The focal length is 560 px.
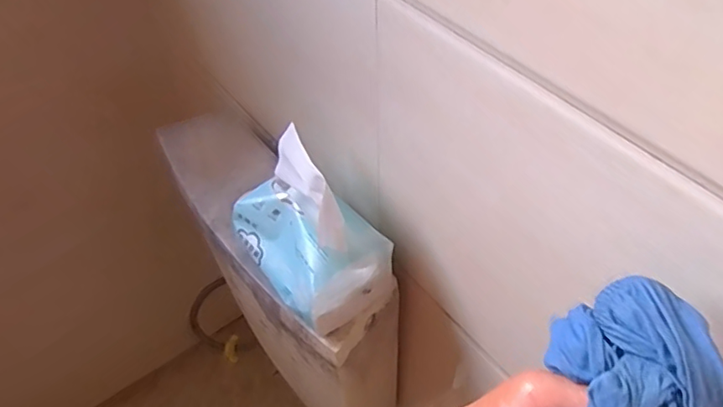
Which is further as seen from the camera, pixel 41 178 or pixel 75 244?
pixel 75 244

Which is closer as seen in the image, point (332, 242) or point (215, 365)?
point (332, 242)

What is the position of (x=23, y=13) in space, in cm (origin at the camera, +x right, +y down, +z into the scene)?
(-50.8, -28.7, 88.4)

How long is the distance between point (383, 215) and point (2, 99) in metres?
0.743

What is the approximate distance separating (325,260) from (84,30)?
28.08 inches

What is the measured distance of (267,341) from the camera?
0.698 meters

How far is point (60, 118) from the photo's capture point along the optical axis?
41.04 inches

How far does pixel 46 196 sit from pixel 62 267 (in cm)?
18.7

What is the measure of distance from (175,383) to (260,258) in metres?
1.035

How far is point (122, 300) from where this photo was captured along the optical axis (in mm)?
1358

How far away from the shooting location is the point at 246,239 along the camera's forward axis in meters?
0.541

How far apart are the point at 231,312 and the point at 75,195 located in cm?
40.6

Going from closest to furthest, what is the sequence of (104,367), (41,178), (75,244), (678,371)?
1. (678,371)
2. (41,178)
3. (75,244)
4. (104,367)

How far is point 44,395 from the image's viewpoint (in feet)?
4.350

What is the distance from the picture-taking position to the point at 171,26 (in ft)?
3.170

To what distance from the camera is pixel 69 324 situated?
1.305m

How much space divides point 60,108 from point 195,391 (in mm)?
753

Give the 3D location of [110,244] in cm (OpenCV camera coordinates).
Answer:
(-54.7, 9.0, 127.5)

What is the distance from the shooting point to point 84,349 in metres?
1.348

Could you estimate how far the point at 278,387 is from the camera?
56.55 inches

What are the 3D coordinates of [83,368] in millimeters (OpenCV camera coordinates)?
(-644, 386, 1363)

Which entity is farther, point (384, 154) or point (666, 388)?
point (384, 154)

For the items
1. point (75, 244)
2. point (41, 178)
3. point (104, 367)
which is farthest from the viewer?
point (104, 367)
